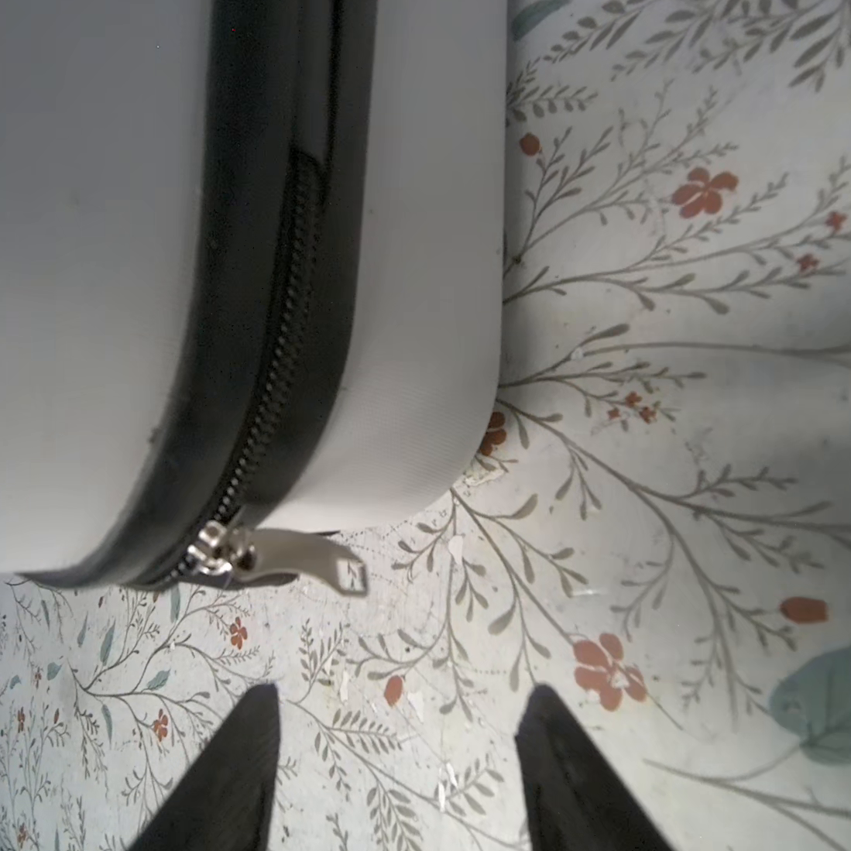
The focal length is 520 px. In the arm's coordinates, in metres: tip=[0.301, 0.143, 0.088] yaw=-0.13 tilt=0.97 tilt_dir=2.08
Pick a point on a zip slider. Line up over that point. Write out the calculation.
Zip slider: at (244, 553)
Going straight down, the gripper lands at: (568, 657)
Error right in the image ≈ -0.023 m
Error up in the image ≈ 0.027 m
Image right, in the arm's axes = (cos(yaw), sin(yaw)) = (cos(-0.13), sin(-0.13)) = (0.992, -0.130)
Image up, in the arm's axes = (-sin(yaw), cos(yaw)) = (0.130, 0.992)
Move = error right · image right + error up · image up = -0.023 · (0.992, -0.130) + 0.027 · (0.130, 0.992) = (-0.019, 0.030) m
Target = tip + move = (0.301, 0.143) + (-0.019, 0.030) = (0.282, 0.173) m
Distance to move = √((-0.019)² + 0.030²) = 0.036 m
Lined up before the move (within 0.02 m)? 0.036 ≥ 0.02, so no
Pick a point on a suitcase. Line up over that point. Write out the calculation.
Suitcase: at (94, 221)
Going straight down, the gripper lands at: (568, 657)
Error right in the image ≈ -0.002 m
Error up in the image ≈ 0.066 m
Image right, in the arm's axes = (cos(yaw), sin(yaw)) = (cos(-0.13), sin(-0.13)) = (0.992, -0.130)
Image up, in the arm's axes = (-sin(yaw), cos(yaw)) = (0.130, 0.992)
Move = error right · image right + error up · image up = -0.002 · (0.992, -0.130) + 0.066 · (0.130, 0.992) = (0.007, 0.066) m
Target = tip + move = (0.301, 0.143) + (0.007, 0.066) = (0.308, 0.209) m
Distance to move = √(0.007² + 0.066²) = 0.066 m
Lined up before the move (within 0.02 m)? 0.066 ≥ 0.02, so no
